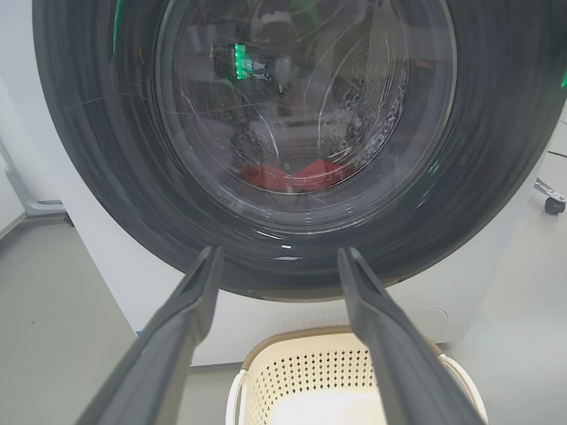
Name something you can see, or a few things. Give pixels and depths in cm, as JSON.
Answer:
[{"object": "drum", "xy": [373, 77], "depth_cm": 31.5}, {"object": "door", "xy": [101, 177], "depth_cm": 27.1}]

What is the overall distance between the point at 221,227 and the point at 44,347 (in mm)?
557

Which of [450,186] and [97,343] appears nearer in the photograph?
[450,186]

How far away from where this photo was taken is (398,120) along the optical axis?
327mm

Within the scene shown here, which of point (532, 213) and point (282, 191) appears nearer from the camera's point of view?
point (282, 191)

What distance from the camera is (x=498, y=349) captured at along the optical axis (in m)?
0.500

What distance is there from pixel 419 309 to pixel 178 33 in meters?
0.473

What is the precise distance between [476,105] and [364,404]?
43.5 cm

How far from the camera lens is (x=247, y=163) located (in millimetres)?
364

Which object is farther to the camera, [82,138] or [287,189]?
[287,189]

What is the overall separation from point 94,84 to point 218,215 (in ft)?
0.550

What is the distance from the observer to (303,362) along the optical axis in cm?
41.7

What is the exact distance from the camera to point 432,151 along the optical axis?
30.8 cm

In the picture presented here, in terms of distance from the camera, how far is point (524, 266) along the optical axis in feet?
2.247

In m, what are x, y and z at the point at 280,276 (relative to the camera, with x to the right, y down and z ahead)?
(-0.003, 0.076, 0.334)

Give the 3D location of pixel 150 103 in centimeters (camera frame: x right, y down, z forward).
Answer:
(-13.4, -11.0, 29.2)

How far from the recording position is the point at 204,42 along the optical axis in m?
0.288

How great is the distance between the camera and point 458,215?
1.006 feet
